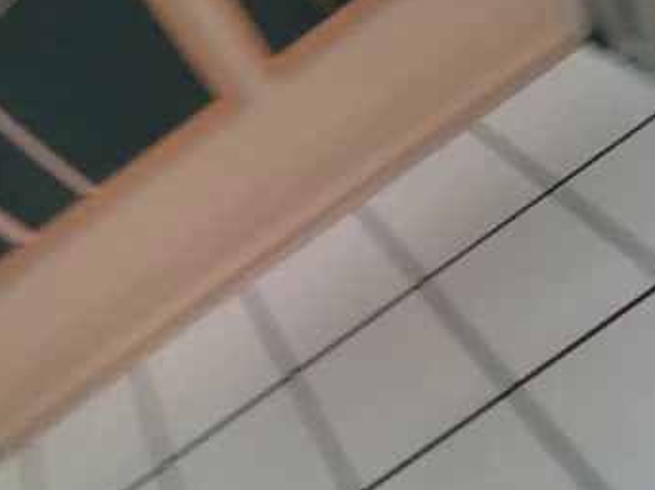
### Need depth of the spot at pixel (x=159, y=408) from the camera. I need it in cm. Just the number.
50.7

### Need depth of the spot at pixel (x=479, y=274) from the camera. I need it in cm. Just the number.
45.5

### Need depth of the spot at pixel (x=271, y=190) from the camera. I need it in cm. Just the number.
55.6

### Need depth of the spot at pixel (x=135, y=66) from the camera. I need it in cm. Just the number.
47.4

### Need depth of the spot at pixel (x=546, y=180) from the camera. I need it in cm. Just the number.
48.0

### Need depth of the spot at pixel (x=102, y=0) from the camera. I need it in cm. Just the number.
44.8

